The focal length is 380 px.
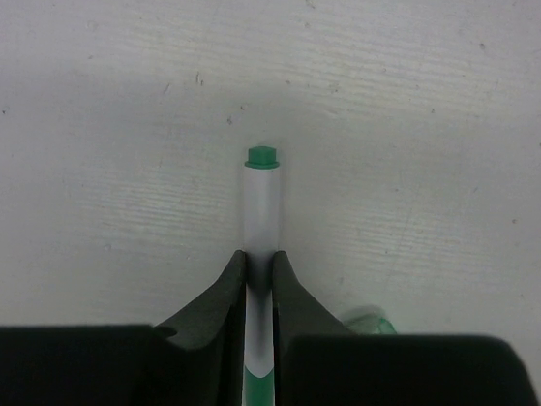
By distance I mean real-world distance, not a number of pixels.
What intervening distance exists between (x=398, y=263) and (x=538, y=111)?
0.077 m

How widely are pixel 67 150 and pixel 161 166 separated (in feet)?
0.119

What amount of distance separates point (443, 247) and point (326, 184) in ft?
0.180

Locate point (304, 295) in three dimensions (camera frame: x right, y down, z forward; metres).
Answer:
(0.009, 0.024, 0.098)

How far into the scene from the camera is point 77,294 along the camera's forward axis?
159mm

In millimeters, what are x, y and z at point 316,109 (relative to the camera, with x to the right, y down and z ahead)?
(17, -35, 140)

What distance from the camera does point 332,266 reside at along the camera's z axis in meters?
0.153

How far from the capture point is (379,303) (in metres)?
0.156

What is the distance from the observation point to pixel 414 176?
14.4 cm

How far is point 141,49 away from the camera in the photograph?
5.41 inches

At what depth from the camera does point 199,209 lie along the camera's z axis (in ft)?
0.491

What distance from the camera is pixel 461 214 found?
0.147 m

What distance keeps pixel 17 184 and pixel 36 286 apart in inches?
1.71

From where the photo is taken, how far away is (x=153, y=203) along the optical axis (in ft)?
0.491

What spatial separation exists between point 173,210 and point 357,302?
0.277 feet

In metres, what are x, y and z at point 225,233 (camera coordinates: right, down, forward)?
(-0.018, 0.012, 0.151)

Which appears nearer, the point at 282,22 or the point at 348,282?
the point at 282,22

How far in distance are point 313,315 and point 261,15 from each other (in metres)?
0.105

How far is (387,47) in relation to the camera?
13.5cm
